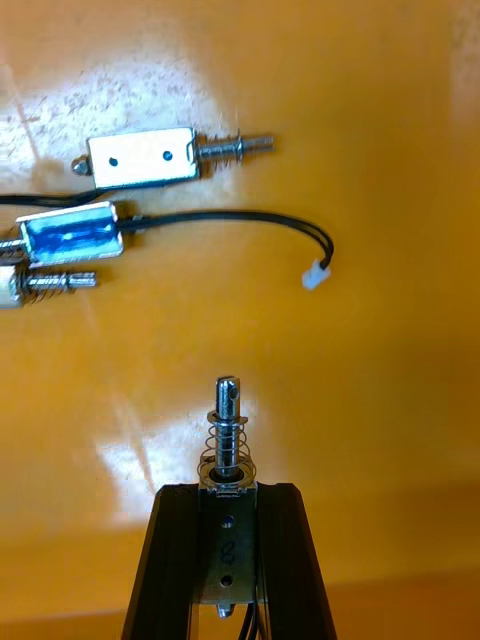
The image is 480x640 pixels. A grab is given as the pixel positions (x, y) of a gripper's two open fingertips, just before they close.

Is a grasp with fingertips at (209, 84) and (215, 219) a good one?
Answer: Yes

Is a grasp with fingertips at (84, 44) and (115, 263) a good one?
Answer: No

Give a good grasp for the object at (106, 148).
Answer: [[180, 87], [193, 218]]

